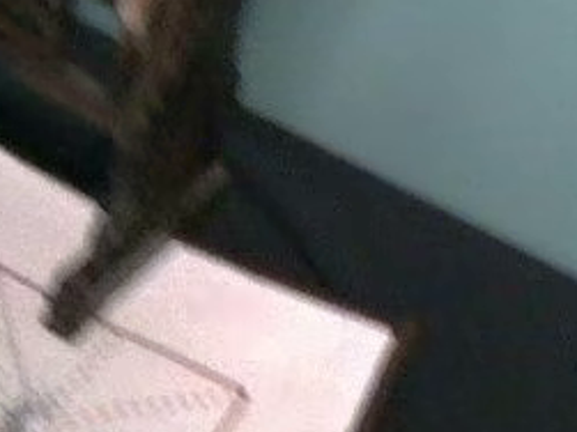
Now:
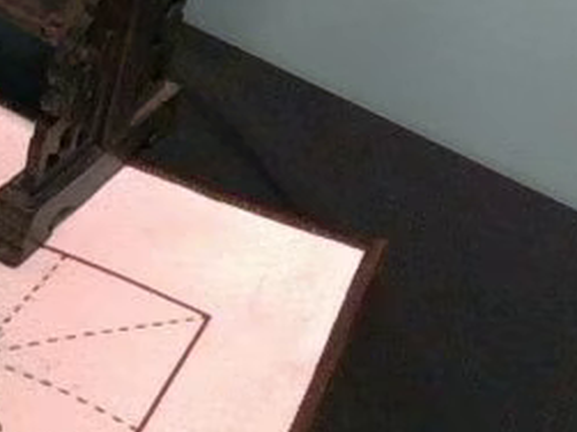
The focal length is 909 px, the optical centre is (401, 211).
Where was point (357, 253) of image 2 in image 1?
[385, 334]
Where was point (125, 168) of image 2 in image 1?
[173, 246]
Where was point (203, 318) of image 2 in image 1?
[238, 395]
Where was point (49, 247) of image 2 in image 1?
[101, 321]
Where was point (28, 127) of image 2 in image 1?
[89, 207]
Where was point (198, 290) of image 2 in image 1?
[236, 368]
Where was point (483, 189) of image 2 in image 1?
[512, 269]
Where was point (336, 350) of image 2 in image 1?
[363, 428]
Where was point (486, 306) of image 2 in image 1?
[508, 386]
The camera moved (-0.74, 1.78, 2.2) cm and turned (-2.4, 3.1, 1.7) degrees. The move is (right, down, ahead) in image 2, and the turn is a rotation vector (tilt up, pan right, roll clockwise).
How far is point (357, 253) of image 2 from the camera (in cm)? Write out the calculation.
In image 1: (385, 334)
Lens distortion: small
Corrected for the turn = (385, 334) rotated by (2.4, -3.1, -1.7) degrees = (339, 297)
Shift in y = 297 − 253 = 44 px
Pixels from centre = 297 − 211 = 86 px
Depth = (focal length × move down − pixels from centre × move ahead) ÷ shift = (909 × 1.78 − 86 × 2.2) ÷ 44 = (1618.02 − 189.2) ÷ 44 = 1428.82 ÷ 44 = 32.5 cm
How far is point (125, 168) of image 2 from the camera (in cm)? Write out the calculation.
In image 1: (173, 246)
Lens distortion: small
Corrected for the turn = (173, 246) rotated by (2.4, -3.1, -1.7) degrees = (121, 216)
Shift in y = 216 − 168 = 48 px
Pixels from centre = 216 − 211 = 5 px
Depth = (focal length × move down − pixels from centre × move ahead) ÷ shift = (909 × 1.78 − 5 × 2.2) ÷ 48 = (1618.02 − 11) ÷ 48 = 1607.02 ÷ 48 = 33.5 cm
